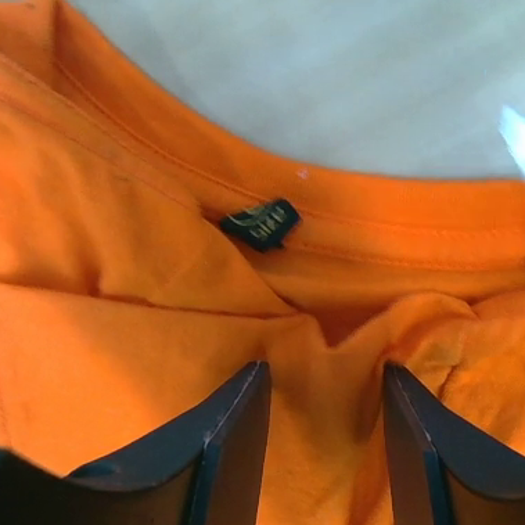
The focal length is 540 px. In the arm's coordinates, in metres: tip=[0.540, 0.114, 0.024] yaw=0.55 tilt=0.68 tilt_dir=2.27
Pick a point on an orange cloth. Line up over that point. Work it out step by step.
Orange cloth: at (74, 299)
Going straight down, the gripper lands at: (323, 377)
Error right in the image: about -0.059 m
Error up in the image: about 0.024 m
Image right, in the arm's axes = (cos(yaw), sin(yaw)) = (cos(0.55), sin(0.55)) = (0.853, 0.523)
Image up, in the arm's axes = (-sin(yaw), cos(yaw)) = (-0.523, 0.853)
Move = error right * image right + error up * image up = -0.059 * (0.853, 0.523) + 0.024 * (-0.523, 0.853) = (-0.063, -0.010) m
New position = tip + move = (0.540, 0.114) + (-0.063, -0.010) = (0.477, 0.104) m
Distance to move = sqrt((-0.063)^2 + (-0.010)^2) = 0.064 m
Lined up before the move (within 0.02 m)? 0.064 >= 0.02, so no
